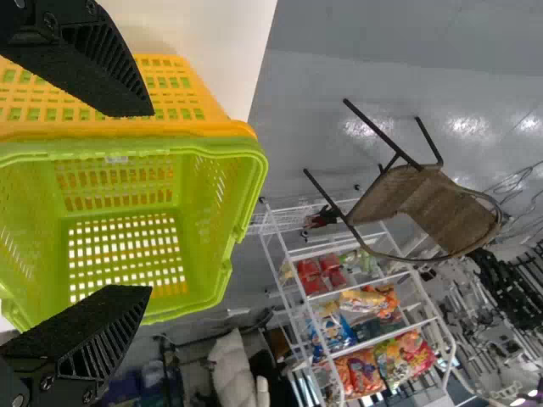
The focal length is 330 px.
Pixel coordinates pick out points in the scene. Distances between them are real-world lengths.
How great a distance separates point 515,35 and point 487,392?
124.95 inches

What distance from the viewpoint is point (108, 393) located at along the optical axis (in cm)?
358.1

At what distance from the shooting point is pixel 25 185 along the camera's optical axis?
390 millimetres

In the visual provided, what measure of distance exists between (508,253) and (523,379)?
11.388 ft

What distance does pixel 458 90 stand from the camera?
1.81 m

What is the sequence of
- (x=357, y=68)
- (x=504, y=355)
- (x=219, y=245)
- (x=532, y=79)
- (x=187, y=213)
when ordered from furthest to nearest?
(x=504, y=355)
(x=532, y=79)
(x=357, y=68)
(x=187, y=213)
(x=219, y=245)

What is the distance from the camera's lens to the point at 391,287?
198.1cm

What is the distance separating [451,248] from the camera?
5.584ft

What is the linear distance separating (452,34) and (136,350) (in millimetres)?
3608

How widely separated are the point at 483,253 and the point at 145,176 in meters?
4.36

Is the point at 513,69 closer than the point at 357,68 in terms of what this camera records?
No

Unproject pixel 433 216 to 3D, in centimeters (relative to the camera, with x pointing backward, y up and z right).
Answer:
(-171.8, -8.5, 84.5)

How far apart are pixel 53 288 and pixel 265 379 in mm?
3072

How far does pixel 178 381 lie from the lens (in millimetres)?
3327

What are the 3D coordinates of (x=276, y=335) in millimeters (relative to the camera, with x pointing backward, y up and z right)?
(-3908, -1590, 63)

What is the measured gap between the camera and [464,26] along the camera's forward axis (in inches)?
57.93

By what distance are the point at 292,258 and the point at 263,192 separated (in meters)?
0.41

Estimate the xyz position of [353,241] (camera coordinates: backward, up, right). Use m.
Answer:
(-1.988, -0.244, 0.492)

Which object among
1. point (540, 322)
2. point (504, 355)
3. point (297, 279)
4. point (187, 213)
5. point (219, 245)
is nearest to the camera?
point (219, 245)

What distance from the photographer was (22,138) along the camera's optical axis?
0.22 metres

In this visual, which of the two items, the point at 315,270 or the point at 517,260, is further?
the point at 517,260

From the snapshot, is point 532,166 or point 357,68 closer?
point 357,68

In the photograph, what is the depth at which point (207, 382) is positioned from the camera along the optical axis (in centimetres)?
312.9
